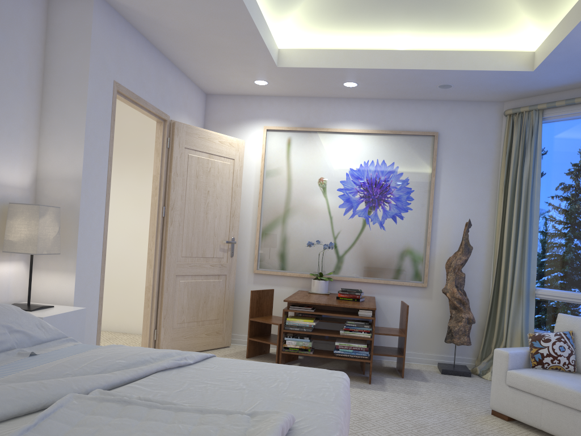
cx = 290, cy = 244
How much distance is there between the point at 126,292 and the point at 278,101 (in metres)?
2.50

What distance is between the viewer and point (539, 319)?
4320 millimetres

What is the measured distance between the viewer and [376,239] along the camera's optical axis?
15.8 ft

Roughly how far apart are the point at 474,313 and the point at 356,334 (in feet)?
4.58

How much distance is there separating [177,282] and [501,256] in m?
2.93

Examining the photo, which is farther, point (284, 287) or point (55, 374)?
point (284, 287)

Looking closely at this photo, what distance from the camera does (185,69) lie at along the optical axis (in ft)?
14.3

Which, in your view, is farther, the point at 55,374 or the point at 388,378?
the point at 388,378

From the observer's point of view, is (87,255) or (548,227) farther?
(548,227)

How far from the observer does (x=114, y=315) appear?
17.2 ft

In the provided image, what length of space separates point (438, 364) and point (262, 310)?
66.5 inches

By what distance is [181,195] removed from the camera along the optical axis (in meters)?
4.33

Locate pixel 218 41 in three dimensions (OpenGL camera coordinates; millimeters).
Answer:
(-527, 1491, -3687)

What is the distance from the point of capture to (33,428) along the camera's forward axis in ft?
4.15

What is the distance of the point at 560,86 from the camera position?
413 cm

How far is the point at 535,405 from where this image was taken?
3097 mm

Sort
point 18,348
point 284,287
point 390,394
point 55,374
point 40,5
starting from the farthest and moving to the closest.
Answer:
point 284,287 → point 390,394 → point 40,5 → point 18,348 → point 55,374

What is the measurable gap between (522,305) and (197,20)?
11.5ft

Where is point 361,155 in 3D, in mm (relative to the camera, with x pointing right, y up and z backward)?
(687, 860, -4850)

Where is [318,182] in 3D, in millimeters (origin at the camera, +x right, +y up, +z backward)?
(269, 611, -4916)

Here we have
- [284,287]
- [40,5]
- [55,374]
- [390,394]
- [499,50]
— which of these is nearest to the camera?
[55,374]

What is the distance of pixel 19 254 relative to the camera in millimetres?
2974

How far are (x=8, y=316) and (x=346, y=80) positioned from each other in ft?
10.7
